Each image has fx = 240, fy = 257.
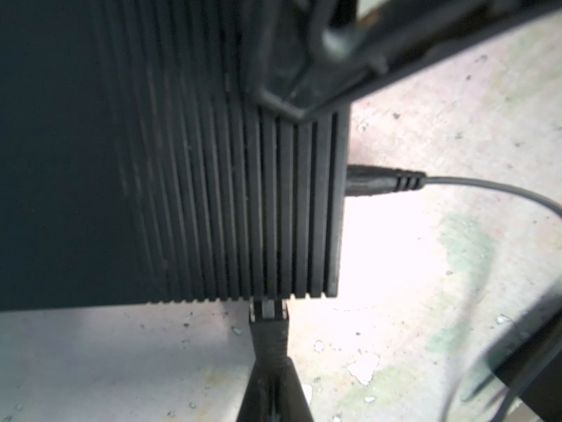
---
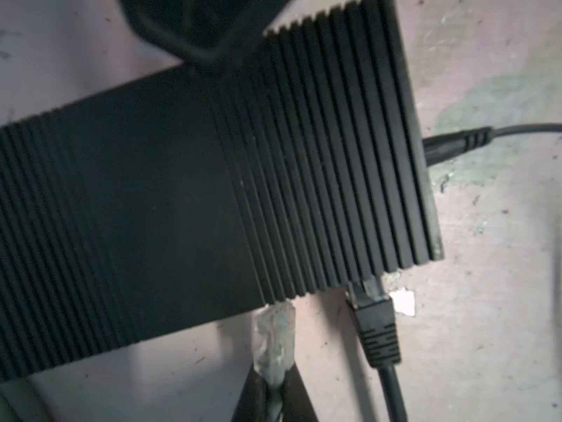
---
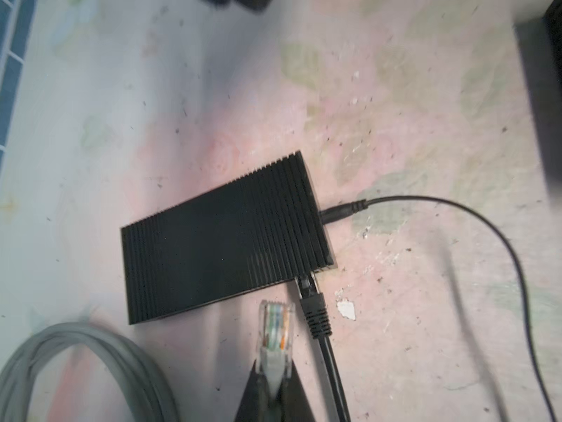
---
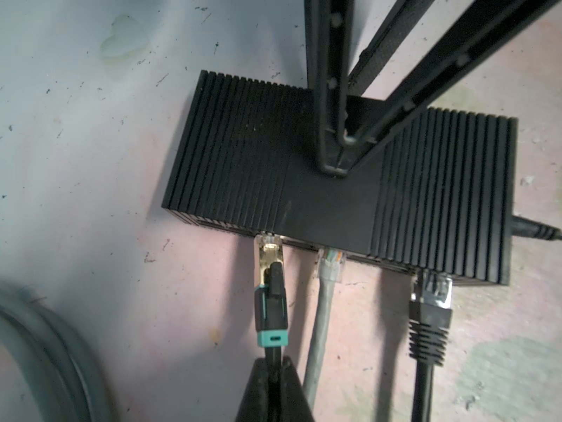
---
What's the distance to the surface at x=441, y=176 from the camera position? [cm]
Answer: 10.8 centimetres
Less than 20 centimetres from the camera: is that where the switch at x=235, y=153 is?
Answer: Yes
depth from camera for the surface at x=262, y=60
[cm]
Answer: 15.8 centimetres
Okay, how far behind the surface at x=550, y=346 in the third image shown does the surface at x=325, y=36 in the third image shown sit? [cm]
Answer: 7.7 centimetres
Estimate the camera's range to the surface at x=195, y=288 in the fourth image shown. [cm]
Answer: 12.4 centimetres
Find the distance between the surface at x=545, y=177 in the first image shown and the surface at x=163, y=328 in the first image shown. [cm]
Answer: 15.4 centimetres
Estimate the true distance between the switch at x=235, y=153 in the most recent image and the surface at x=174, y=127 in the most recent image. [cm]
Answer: 6.1 centimetres
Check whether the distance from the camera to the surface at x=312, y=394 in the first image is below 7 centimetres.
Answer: No
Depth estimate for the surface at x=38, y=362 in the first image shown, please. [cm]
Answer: 8.6 centimetres
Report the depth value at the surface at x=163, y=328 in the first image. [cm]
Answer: 8.9 centimetres
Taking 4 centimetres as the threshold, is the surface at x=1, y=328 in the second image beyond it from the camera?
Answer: Yes
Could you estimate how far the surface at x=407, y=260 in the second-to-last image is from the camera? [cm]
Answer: 14.3 centimetres
